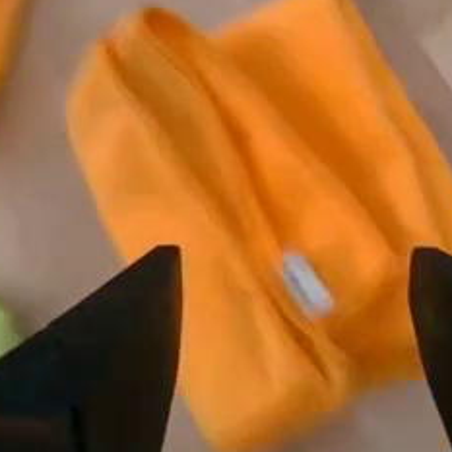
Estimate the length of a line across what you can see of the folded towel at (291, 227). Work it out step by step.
True size: about 14.5 cm
Edge pixels: (194, 28), (370, 389)
Apparent size = sqrt((370 - 194)^2 + (389 - 28)^2) = 402 px
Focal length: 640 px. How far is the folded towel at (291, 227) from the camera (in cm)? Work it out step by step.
Depth = focal length * true size / apparent size = 640 * 14.5 / 402 = 23.1 cm
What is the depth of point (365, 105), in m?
0.23
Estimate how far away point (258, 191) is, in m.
0.23
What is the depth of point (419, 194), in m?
0.22
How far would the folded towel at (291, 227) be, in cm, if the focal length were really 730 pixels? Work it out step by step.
Depth = focal length * true size / apparent size = 730 * 14.5 / 402 = 26.3 cm
